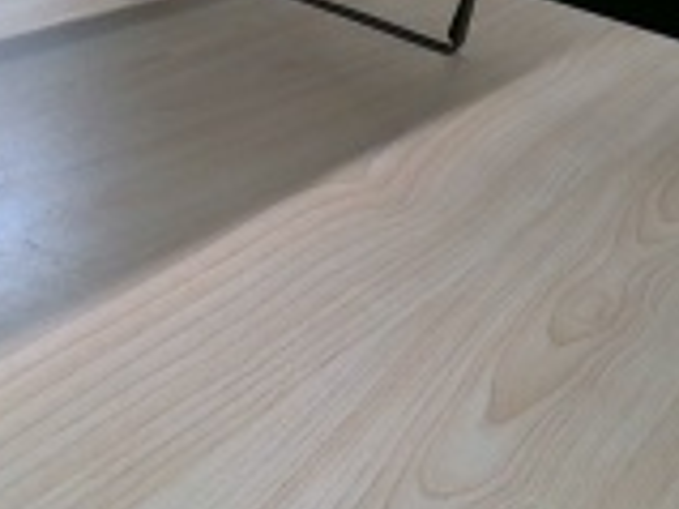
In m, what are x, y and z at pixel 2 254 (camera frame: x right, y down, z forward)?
(-0.153, 0.000, 0.406)

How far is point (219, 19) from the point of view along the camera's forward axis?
712 mm

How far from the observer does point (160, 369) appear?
0.360 meters

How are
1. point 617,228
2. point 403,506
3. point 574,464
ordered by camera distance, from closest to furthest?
1. point 403,506
2. point 574,464
3. point 617,228

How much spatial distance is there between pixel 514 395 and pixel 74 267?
0.643 ft

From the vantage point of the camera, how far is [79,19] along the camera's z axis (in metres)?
0.670

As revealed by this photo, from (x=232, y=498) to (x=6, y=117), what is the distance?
0.306 m

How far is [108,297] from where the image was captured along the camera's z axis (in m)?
0.393

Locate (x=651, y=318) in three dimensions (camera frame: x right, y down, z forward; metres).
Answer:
(0.143, 0.030, 0.451)

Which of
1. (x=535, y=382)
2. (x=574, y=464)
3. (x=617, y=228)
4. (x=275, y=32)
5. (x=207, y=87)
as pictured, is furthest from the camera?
(x=275, y=32)

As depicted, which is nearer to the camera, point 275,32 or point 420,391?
point 420,391

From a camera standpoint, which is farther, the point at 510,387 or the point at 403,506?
the point at 510,387

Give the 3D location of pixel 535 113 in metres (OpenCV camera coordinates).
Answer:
(0.130, -0.095, 0.646)

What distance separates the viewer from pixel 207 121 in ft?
1.827

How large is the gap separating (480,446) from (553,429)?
34 mm

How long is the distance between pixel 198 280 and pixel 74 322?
0.063 meters

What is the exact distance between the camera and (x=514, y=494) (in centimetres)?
33.9

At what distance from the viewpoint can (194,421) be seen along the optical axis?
1.112ft

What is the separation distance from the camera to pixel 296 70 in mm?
650

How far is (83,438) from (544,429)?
17.5 centimetres

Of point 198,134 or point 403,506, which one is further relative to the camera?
point 198,134

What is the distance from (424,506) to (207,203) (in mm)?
211

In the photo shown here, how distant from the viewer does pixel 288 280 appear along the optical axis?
16.80 inches
